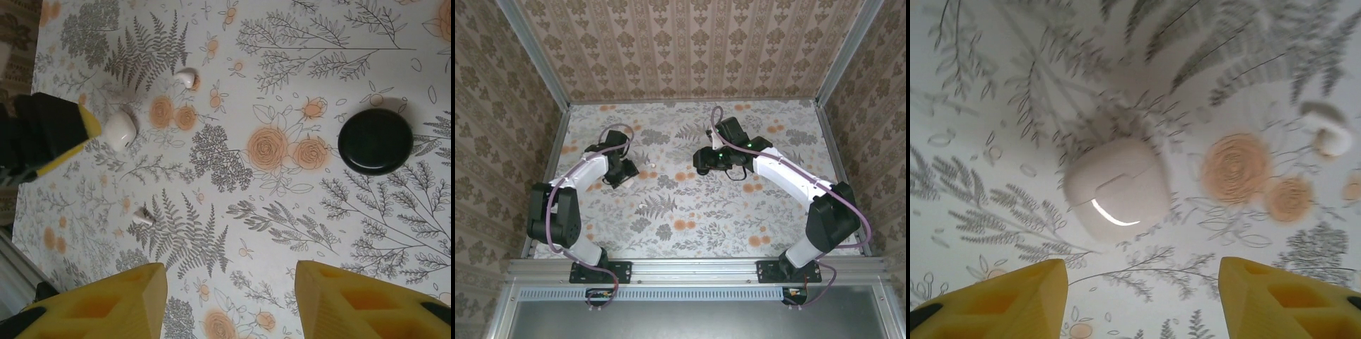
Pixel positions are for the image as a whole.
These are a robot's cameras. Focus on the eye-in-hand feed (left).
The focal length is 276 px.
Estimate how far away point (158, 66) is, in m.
0.337
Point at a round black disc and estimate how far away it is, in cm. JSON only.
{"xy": [375, 142], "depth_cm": 19.4}
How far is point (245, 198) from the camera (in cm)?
27.2
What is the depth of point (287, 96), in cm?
24.9
